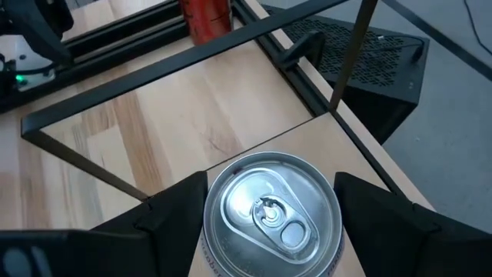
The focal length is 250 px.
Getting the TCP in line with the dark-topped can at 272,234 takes 0.1 inches to the left and 0.5 inches down.
